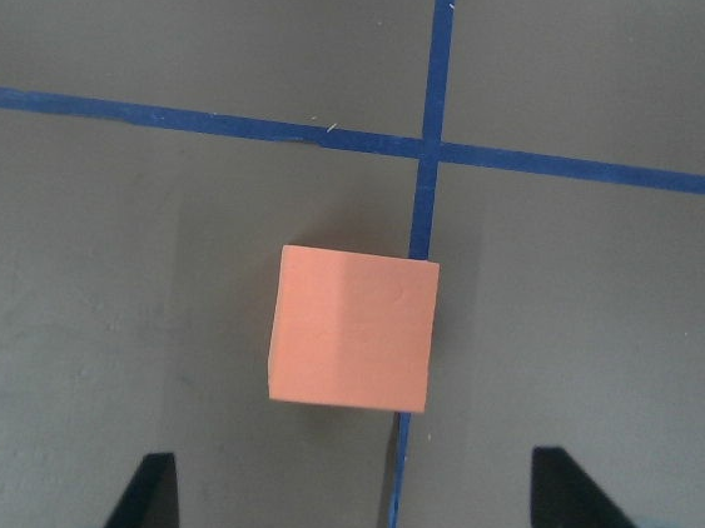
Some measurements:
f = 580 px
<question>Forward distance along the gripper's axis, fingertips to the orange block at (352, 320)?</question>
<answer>0.069 m</answer>
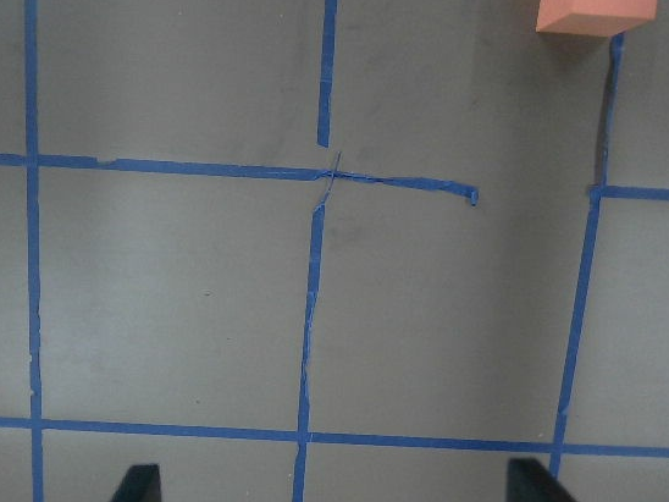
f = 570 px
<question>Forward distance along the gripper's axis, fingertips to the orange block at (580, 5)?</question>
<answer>0.272 m</answer>
